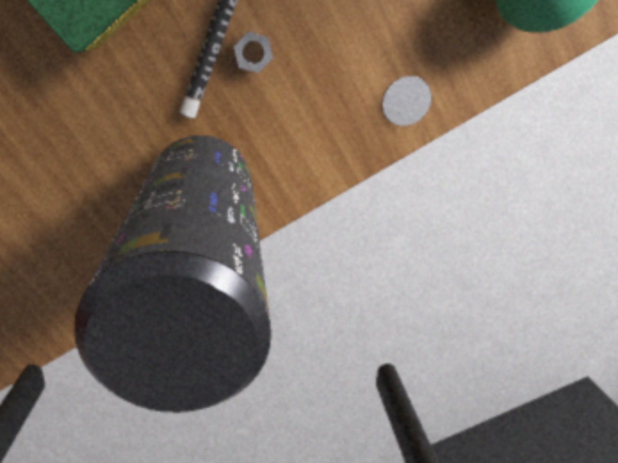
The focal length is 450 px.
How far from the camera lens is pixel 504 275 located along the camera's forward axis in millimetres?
1300

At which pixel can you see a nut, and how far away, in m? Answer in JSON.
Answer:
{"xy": [259, 63], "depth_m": 0.205}

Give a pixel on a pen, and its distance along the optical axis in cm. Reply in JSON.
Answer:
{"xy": [223, 13], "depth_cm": 19.4}

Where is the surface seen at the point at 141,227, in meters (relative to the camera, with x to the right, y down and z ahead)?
(-0.048, -0.001, 0.123)

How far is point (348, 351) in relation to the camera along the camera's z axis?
1.334 m

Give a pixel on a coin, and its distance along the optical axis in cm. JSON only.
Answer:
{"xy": [406, 100], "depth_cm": 23.2}

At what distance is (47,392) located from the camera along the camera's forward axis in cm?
123.5

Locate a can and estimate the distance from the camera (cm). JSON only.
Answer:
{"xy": [180, 287], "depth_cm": 10.7}

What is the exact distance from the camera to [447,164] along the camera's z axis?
1.132 metres

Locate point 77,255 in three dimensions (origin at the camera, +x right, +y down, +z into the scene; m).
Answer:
(-0.132, 0.014, 0.239)

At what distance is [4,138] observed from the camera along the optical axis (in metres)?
0.206

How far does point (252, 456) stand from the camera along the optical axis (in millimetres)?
1464

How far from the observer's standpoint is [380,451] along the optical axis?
5.028 feet

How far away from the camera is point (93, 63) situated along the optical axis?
7.85 inches
